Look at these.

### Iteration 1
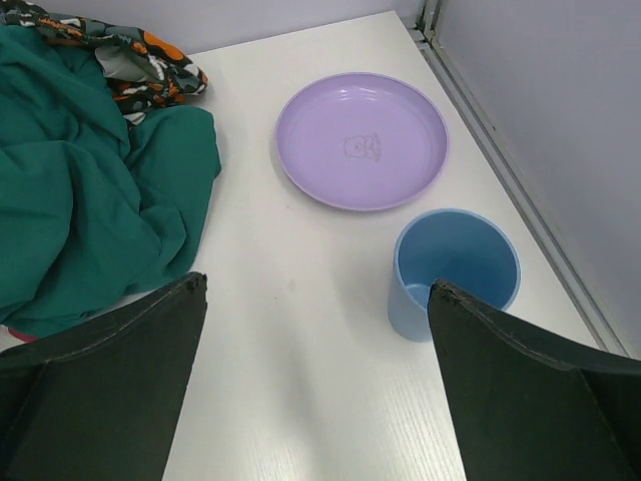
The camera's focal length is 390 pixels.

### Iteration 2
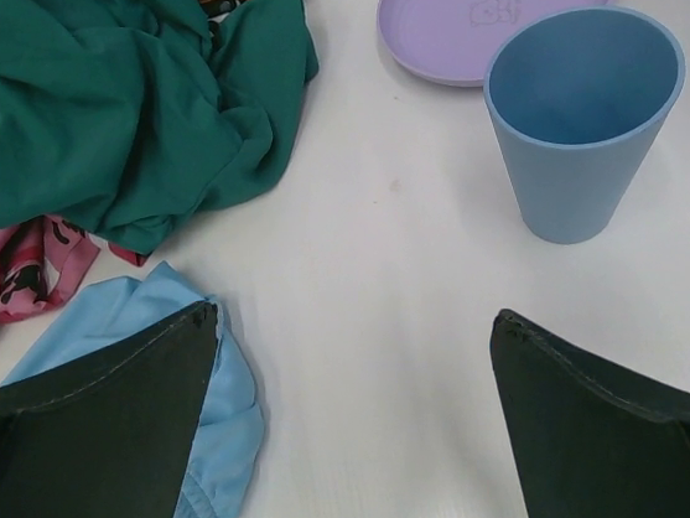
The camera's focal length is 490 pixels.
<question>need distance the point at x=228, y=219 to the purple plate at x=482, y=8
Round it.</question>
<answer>Measured in 3D, the distance from the point at x=228, y=219 to the purple plate at x=482, y=8 is 29 centimeters.</answer>
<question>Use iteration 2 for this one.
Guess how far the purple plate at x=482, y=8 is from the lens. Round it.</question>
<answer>The camera sees the purple plate at x=482, y=8 at a depth of 42 centimeters.</answer>
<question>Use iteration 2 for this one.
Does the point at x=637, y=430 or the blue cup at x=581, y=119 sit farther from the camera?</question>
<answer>Between the point at x=637, y=430 and the blue cup at x=581, y=119, the one lying at greater depth is the blue cup at x=581, y=119.</answer>
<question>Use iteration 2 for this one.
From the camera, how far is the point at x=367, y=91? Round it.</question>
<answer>Relative to the camera, the point at x=367, y=91 sits at a depth of 43 centimeters.</answer>
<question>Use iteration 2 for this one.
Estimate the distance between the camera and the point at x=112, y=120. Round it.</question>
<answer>Looking through the camera, the point at x=112, y=120 is about 35 centimeters away.</answer>
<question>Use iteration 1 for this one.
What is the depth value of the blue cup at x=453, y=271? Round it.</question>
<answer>The estimated depth of the blue cup at x=453, y=271 from the camera is 35 centimeters.</answer>
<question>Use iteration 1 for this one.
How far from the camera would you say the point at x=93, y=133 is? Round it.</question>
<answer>The camera depth at the point at x=93, y=133 is 36 centimeters.</answer>
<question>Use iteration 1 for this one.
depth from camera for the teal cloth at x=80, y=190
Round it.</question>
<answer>The estimated depth of the teal cloth at x=80, y=190 from the camera is 32 centimeters.</answer>
